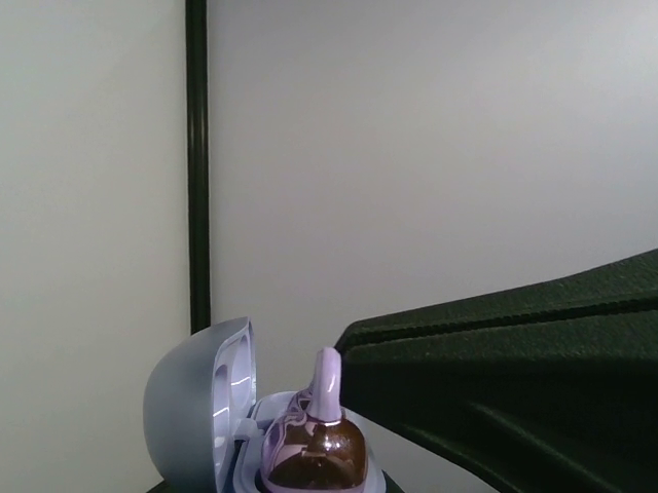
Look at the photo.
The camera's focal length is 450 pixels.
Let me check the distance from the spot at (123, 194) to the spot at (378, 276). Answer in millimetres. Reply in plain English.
A string stretched from the spot at (123, 194) to the spot at (378, 276) would measure 440 millimetres.
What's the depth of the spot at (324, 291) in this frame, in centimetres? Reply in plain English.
The range from the camera to the spot at (324, 291) is 78.2 centimetres.
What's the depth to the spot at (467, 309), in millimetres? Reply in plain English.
The z-distance from the camera to the spot at (467, 309) is 79 millimetres.
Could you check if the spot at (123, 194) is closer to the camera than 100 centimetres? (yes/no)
yes
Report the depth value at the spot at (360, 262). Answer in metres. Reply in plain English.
Measured from the camera, the spot at (360, 262) is 0.748 metres away.
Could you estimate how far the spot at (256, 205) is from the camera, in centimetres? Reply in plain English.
The z-distance from the camera to the spot at (256, 205) is 82.6 centimetres.
